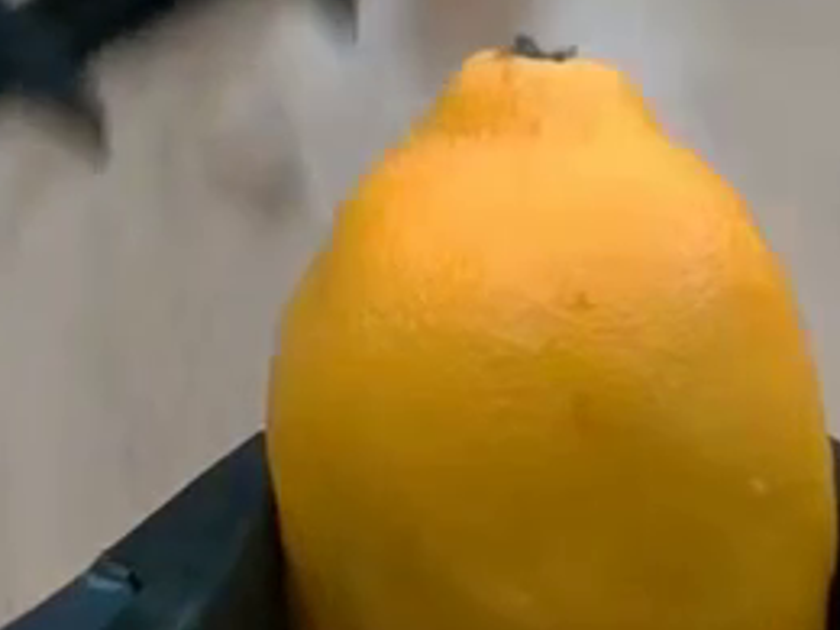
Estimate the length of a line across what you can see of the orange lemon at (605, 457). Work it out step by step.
True size ≈ 4.4 cm
Edge pixels: (278, 508), (821, 424)
Size in the image = sqrt((821 - 278)^2 + (508 - 424)^2) = 549 px
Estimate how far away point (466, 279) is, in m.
0.078
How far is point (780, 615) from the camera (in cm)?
7.9
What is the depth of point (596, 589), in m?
0.076
